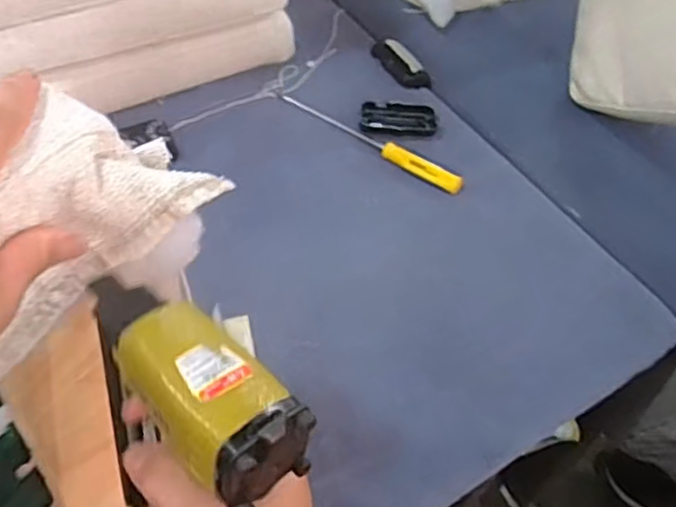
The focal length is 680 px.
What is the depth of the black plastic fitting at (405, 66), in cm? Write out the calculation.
Edge pixels: (379, 40), (426, 88)
Physical span across the line of sight ≈ 10.7 cm
Apparent span = √((426 − 379)² + (88 − 40)²) = 67 px
Depth = focal length × physical span ÷ apparent span = 680 × 10.7 ÷ 67 = 108.6 cm
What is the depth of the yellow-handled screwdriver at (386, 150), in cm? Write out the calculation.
Edge pixels: (279, 97), (462, 189)
Physical span across the line of sight ≈ 28.6 cm
Apparent span = √((462 − 279)² + (189 − 97)²) = 205 px
Depth = focal length × physical span ÷ apparent span = 680 × 28.6 ÷ 205 = 94.9 cm
